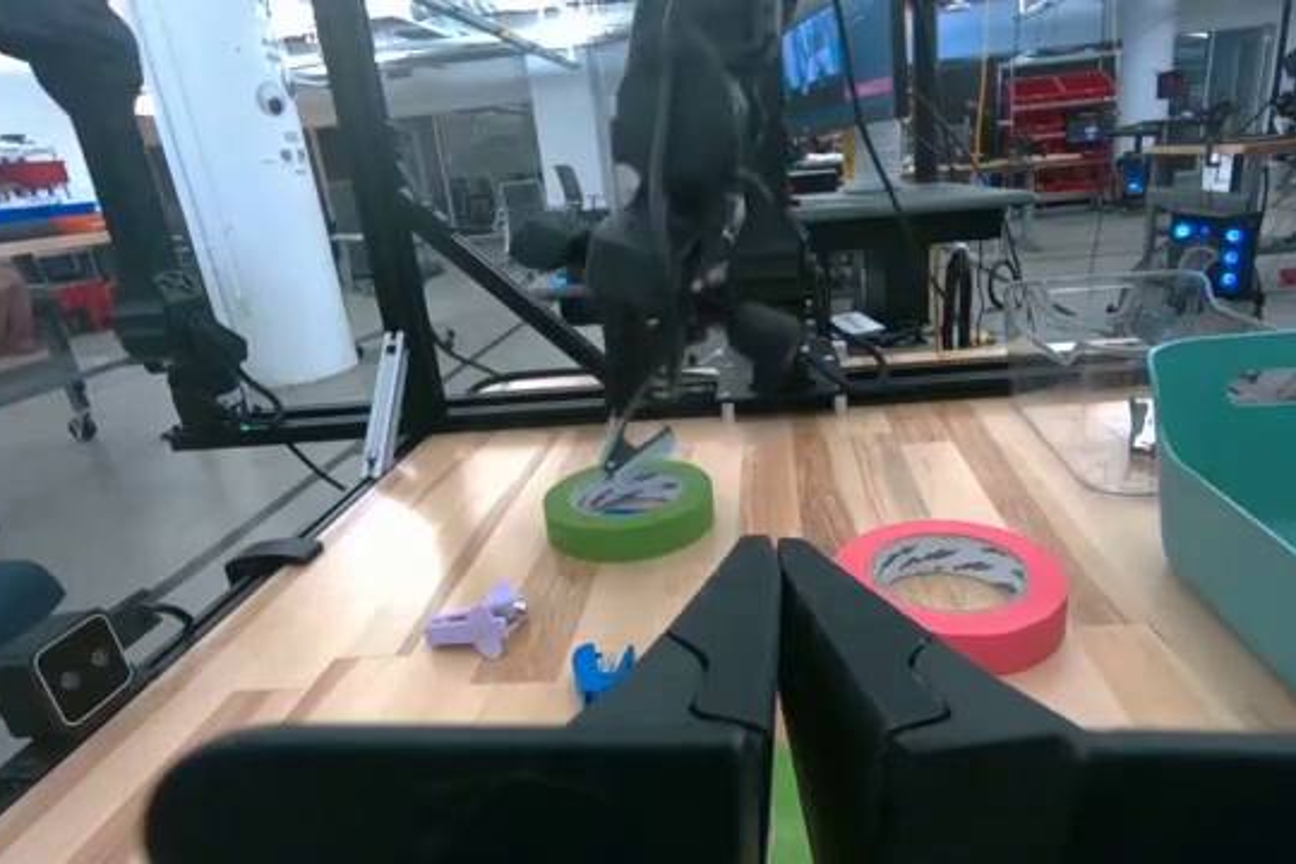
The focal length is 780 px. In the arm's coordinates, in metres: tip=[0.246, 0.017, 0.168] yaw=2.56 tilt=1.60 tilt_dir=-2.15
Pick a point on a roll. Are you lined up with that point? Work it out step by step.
Roll: pixel (632, 510)
Where the gripper would land if it went straight down: below the image
Offset right in the image ≈ -0.074 m
Offset up in the image ≈ 0.384 m
Image right, in the arm's axes = (cos(yaw), sin(yaw)) = (cos(2.56), sin(2.56)) = (-0.836, 0.549)
Image up, in the arm's axes = (-sin(yaw), cos(yaw)) = (-0.549, -0.836)
Move = offset right × image right + offset up × image up = -0.074 × (-0.836, 0.549) + 0.384 × (-0.549, -0.836) = (-0.149, -0.362) m
New position = tip + move = (0.246, 0.017) + (-0.149, -0.362) = (0.097, -0.345) m
Distance to move = √((-0.149)² + (-0.362)²) = 0.391 m
Lined up (within 0.02 m)? 0.391 ≥ 0.02, so no
